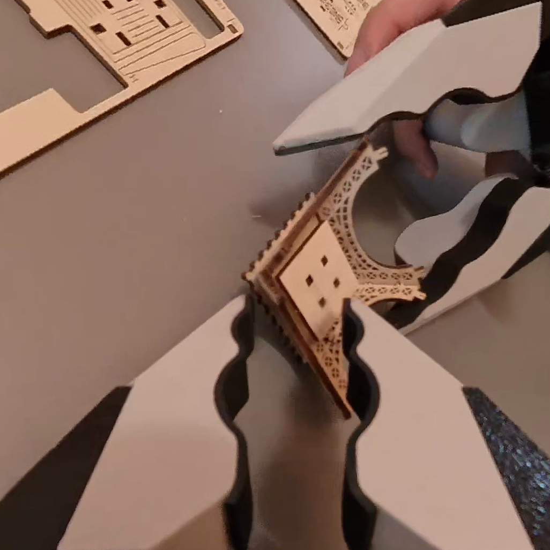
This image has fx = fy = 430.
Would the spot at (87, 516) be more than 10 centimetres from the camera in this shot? Nope.
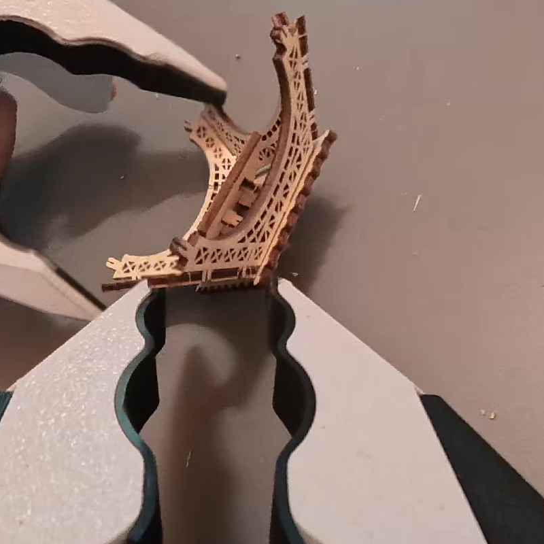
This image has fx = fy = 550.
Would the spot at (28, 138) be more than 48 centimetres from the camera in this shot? Nope.
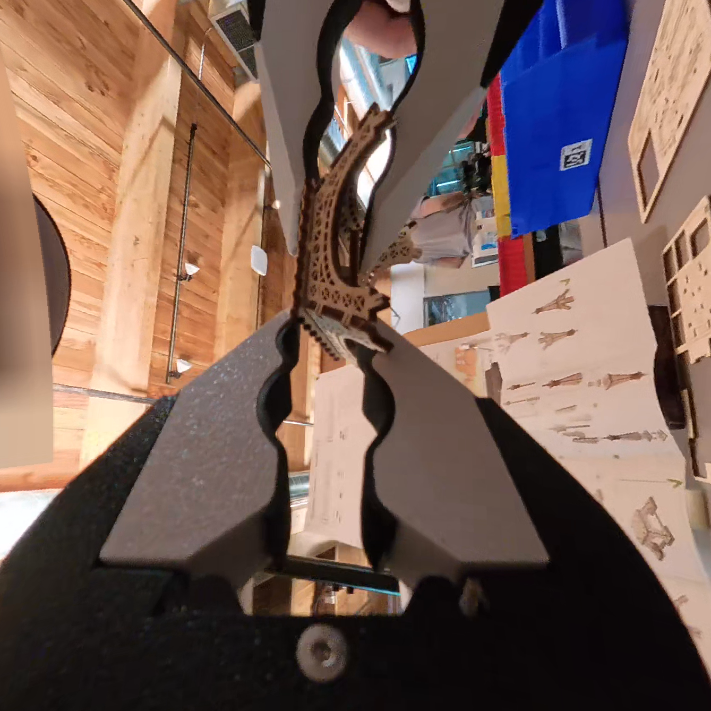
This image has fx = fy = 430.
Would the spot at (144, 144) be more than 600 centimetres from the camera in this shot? Nope.
